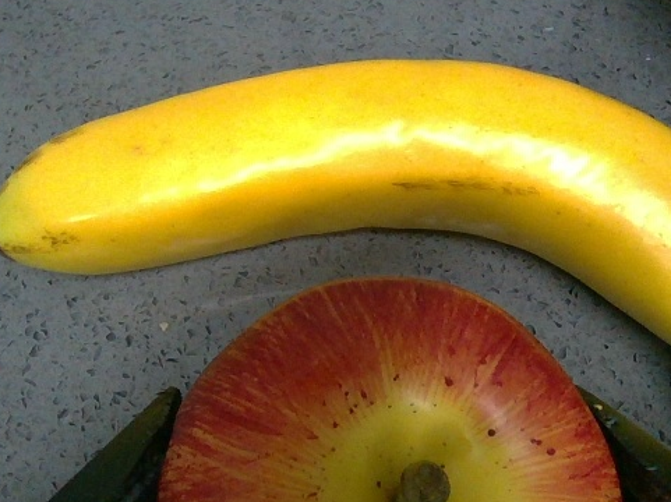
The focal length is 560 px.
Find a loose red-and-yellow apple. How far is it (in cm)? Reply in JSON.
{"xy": [392, 453], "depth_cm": 6.9}
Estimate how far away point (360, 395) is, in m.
0.071
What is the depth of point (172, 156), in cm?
12.6
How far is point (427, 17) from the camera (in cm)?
18.8
